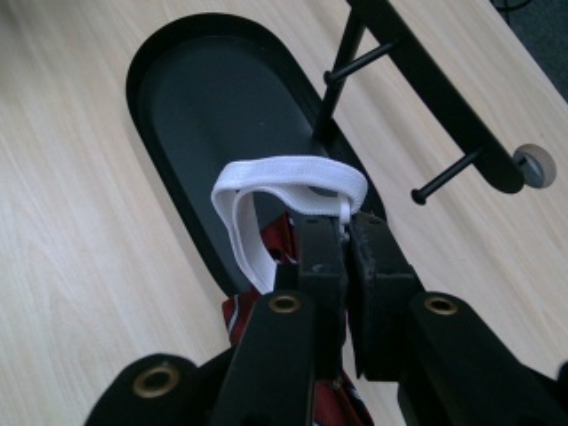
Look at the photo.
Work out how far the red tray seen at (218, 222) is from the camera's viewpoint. I can't tell, because I don't see any red tray.
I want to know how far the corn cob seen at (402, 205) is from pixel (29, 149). I can't spot any corn cob.
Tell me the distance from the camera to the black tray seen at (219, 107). I'd say 0.367 m.
